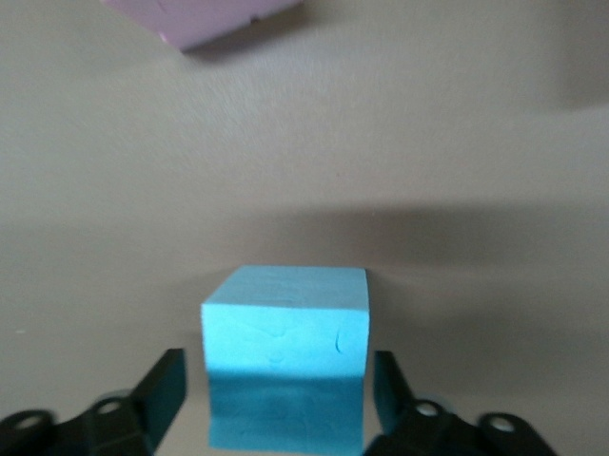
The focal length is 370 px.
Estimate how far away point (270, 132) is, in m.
0.182
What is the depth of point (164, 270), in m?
0.200
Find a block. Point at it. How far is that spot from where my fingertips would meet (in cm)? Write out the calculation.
Where the fingertips would meet: pixel (282, 363), depth ≈ 16.4 cm
Block: pixel (286, 327), depth ≈ 13.4 cm
Ahead = object depth - fingertip depth = 13.4 - 16.4 = -3.0 cm
Right of the fingertips ≈ 0.4 cm
Down from the fingertips ≈ -2.4 cm
Total distance = sqrt(ahead^2 + right^2 + down^2) = sqrt((-3.0)^2 + 0.4^2 + (-2.4)^2) = 3.9 cm
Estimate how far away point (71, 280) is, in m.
0.208
